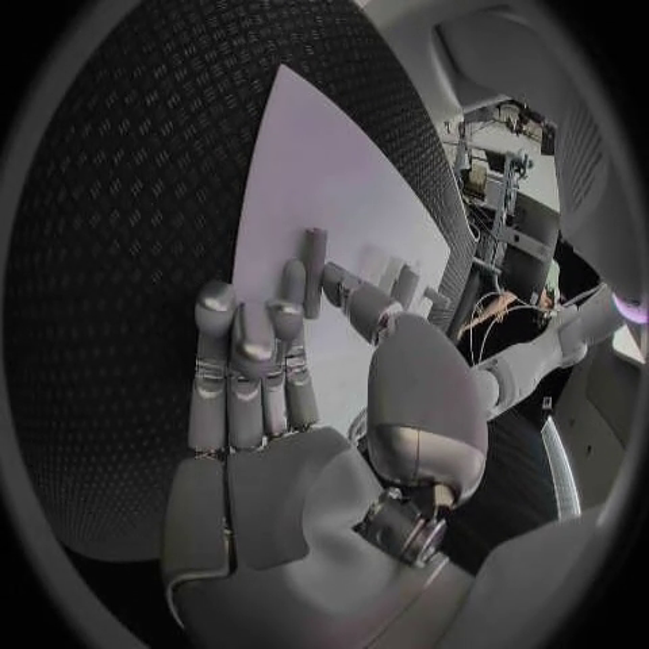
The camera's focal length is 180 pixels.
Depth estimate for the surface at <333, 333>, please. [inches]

Approx. 7.0 in.

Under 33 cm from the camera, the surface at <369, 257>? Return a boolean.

True

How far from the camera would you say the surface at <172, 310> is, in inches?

Approx. 3.4 in.

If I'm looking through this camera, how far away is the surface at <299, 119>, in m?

Approx. 0.083 m.

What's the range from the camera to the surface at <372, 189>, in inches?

Approx. 5.4 in.

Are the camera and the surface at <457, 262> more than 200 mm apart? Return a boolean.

True

